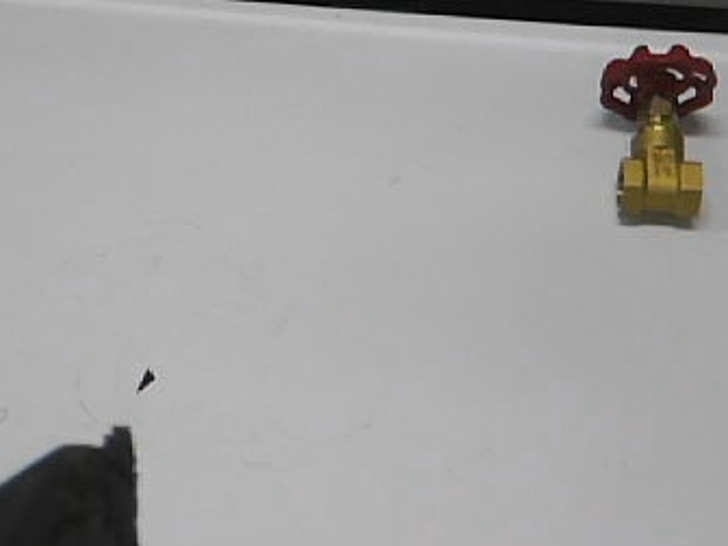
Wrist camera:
(1) How far off is the spot at [612, 165] from the spot at [718, 384] in inches?
Solution: 4.7
(2) Depth of the spot at [612, 165] from the viewer in inches?
Solution: 18.3
(3) How far into the scene is the spot at [317, 473], counting from the camera in inches?
Solution: 15.0
